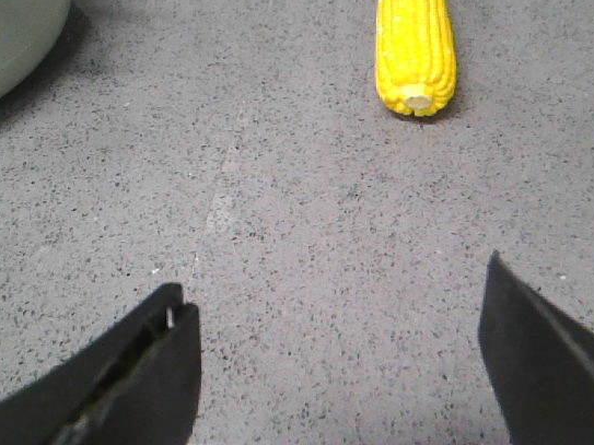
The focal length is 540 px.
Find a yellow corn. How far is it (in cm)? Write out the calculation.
Position in the image: (415, 51)
Opposite edges: (376, 26), (450, 26)
Apparent span = 450 − 376 = 74 px
Actual span ≈ 4.8 cm
Distance = focal length × actual span ÷ apparent span = 540 × 4.8 ÷ 74 = 35.0 cm
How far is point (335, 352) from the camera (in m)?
0.271
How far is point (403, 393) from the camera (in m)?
0.258
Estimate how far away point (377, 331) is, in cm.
27.6
